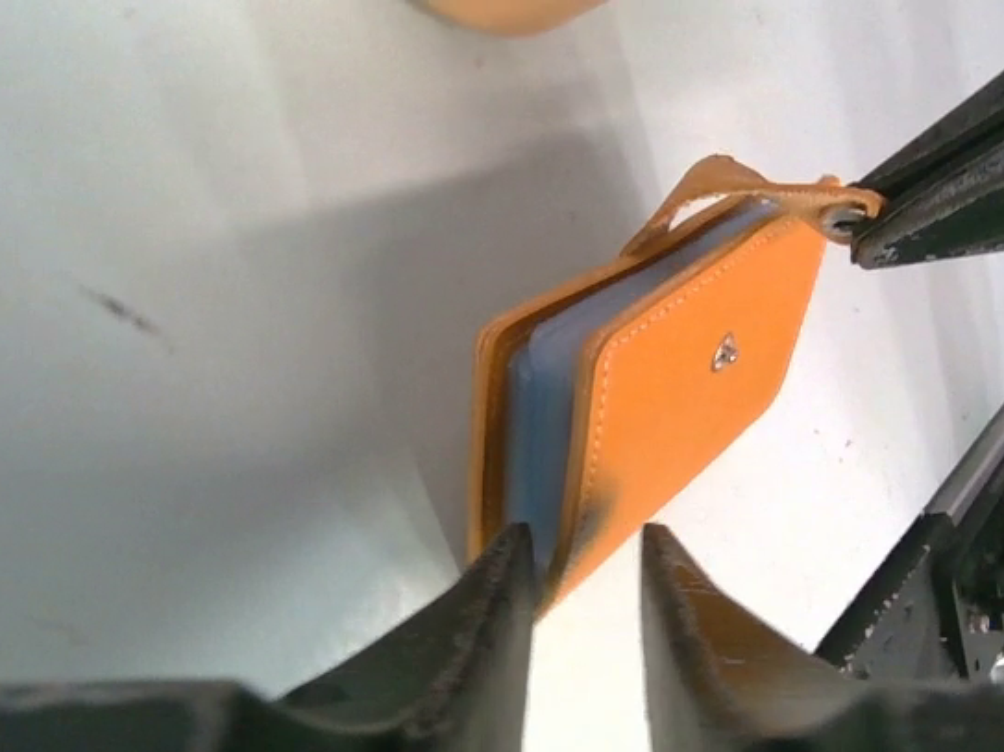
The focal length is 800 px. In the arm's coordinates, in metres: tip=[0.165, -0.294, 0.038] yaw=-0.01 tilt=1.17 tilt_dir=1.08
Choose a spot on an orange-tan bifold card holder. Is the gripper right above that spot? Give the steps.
Orange-tan bifold card holder: pixel (631, 368)
Going straight down, the gripper lands at: (585, 540)
Gap right in the image ~ -0.009 m (measured in the arm's xy plane; from this camera angle, the point appears right of the landing spot)
Gap up in the image ~ 0.030 m
Image right, in the arm's axes = (cos(yaw), sin(yaw)) = (cos(-0.01), sin(-0.01)) = (1.000, -0.010)
Image up, in the arm's axes = (-sin(yaw), cos(yaw)) = (0.010, 1.000)
Move = gap right * image right + gap up * image up = -0.009 * (1.000, -0.010) + 0.030 * (0.010, 1.000) = (-0.009, 0.030) m
Target = tip + move = (0.165, -0.294) + (-0.009, 0.030) = (0.156, -0.264) m
Distance to move = sqrt((-0.009)**2 + 0.030**2) = 0.031 m
Lined up (within 0.02 m)? 0.031 >= 0.02, so no
